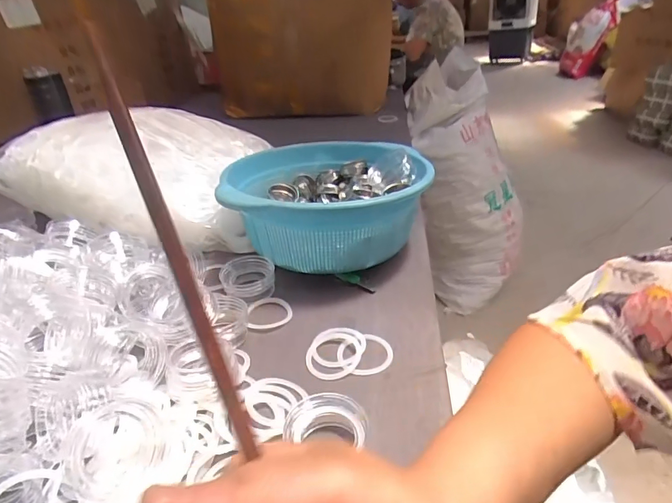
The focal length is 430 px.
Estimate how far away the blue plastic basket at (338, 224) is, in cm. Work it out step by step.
Edges: (215, 187), (428, 187)
Physical size ≈ 30.3 cm
Size in the image = 428 - 215 = 213 px
Depth = focal length · physical size / size in the image = 430 · 30.3 / 213 = 61.2 cm
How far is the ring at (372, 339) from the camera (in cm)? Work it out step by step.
Edges: (376, 335), (364, 376)
Physical size ≈ 4.4 cm
Size in the image = √((376 - 364)² + (376 - 335)²) = 43 px
Depth = focal length · physical size / size in the image = 430 · 4.4 / 43 = 44.0 cm
